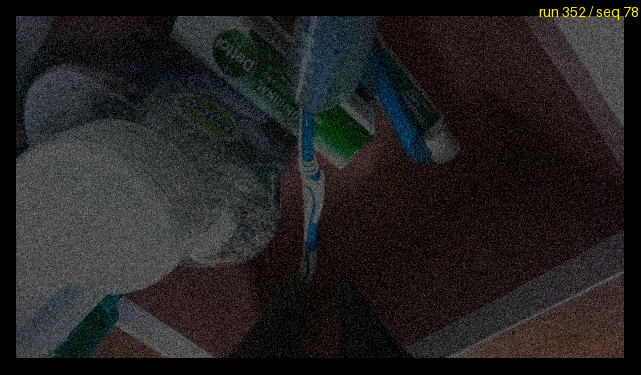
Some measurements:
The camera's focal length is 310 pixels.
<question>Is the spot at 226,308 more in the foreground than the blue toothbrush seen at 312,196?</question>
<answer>No</answer>
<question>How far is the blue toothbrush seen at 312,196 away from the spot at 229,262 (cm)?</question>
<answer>5.7 cm</answer>
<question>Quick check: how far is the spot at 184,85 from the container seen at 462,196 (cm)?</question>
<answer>16.8 cm</answer>
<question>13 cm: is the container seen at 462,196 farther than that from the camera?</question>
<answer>Yes</answer>
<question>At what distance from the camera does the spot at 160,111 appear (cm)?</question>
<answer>8.8 cm</answer>
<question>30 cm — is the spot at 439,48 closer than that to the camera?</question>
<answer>Yes</answer>
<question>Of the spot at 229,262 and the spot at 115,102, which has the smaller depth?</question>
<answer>The spot at 115,102</answer>
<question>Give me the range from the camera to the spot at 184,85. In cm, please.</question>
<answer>10.9 cm</answer>
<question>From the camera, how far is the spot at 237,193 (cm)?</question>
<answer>9.4 cm</answer>
